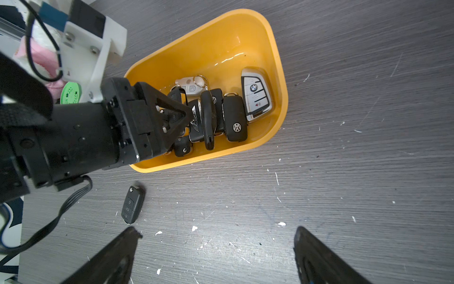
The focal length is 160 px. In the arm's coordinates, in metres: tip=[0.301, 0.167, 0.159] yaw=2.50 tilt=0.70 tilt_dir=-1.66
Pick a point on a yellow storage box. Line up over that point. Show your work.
Yellow storage box: pixel (280, 81)
Spot straight below the gripper: (262, 193)
Offset right in the image ≈ 0.033 m
Offset up in the image ≈ 0.120 m
Image right, in the arm's axes = (cos(yaw), sin(yaw)) = (cos(2.50), sin(2.50)) = (-0.801, 0.598)
Image up, in the arm's axes = (-sin(yaw), cos(yaw)) = (-0.598, -0.801)
Move = offset right × image right + offset up × image up = 0.033 × (-0.801, 0.598) + 0.120 × (-0.598, -0.801) = (-0.098, -0.076) m
Target = tip + move = (0.301, 0.167) + (-0.098, -0.076) = (0.203, 0.091) m
Distance to move = √((-0.098)² + (-0.076)²) = 0.124 m
Lined up before moving (within 0.02 m)? 0.124 ≥ 0.02, so no
